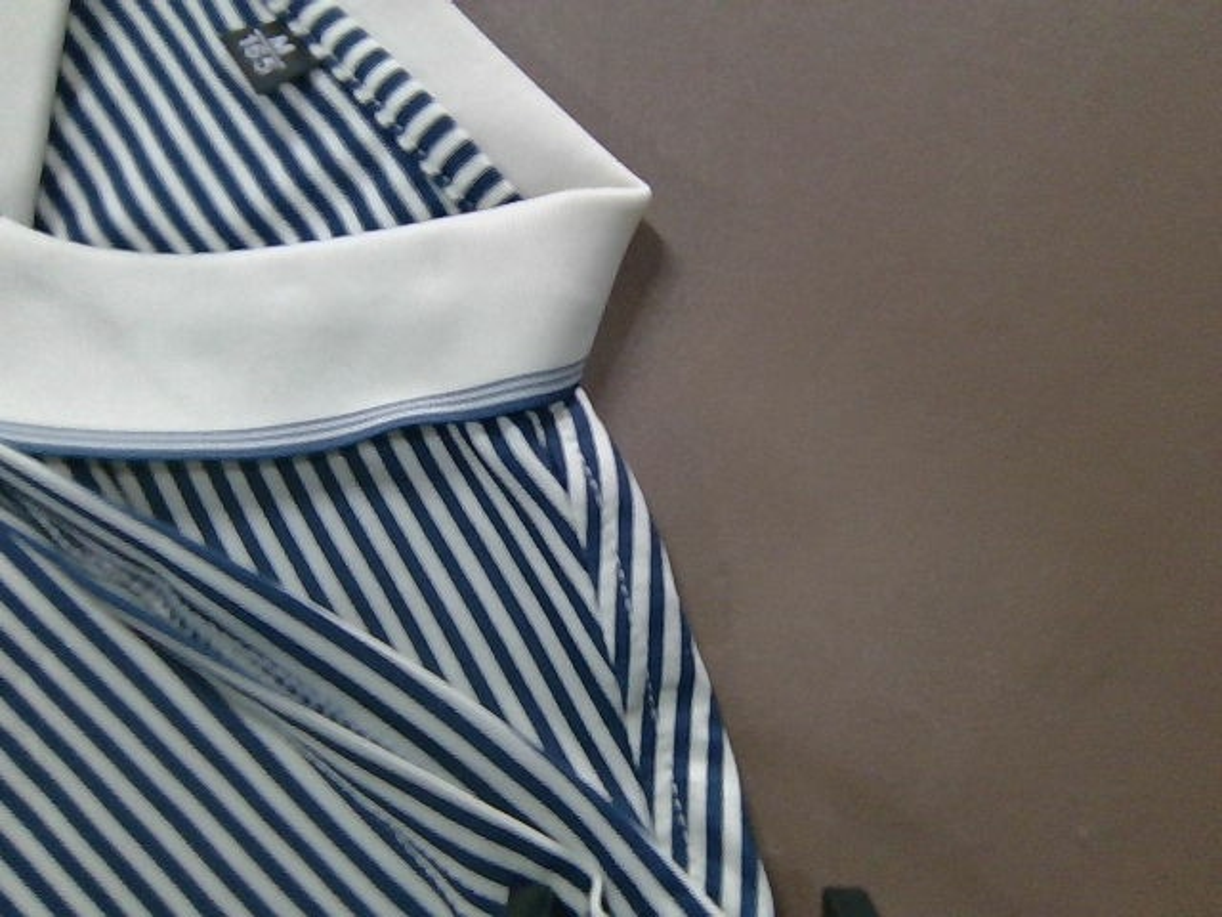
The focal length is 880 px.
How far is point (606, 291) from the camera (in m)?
0.17
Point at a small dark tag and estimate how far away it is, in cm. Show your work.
Position in the image: (270, 52)
Endpoints: (243, 68), (293, 36)
Apparent size = sqrt((293 - 243)**2 + (68 - 36)**2) = 59 px
Real size ~ 1.2 cm
Distance = focal length * real size / apparent size = 880 * 1.2 / 59 = 17.9 cm
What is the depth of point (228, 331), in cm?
17.2
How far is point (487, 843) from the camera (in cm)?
15.4
